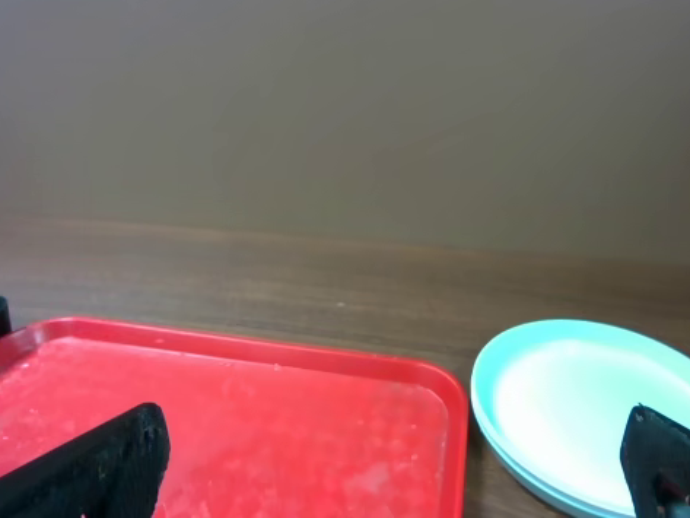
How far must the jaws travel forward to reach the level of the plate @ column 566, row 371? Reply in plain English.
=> Looks like 24.4cm.
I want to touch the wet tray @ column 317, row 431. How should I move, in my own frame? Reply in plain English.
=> 5.7cm to the left, 18.3cm down and 18.1cm forward from the fingertips.
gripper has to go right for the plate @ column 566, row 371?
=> Yep
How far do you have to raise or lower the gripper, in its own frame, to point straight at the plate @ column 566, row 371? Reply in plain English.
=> The gripper's vertical error to the plate @ column 566, row 371, expressed in its own frame, is 17.9cm down.
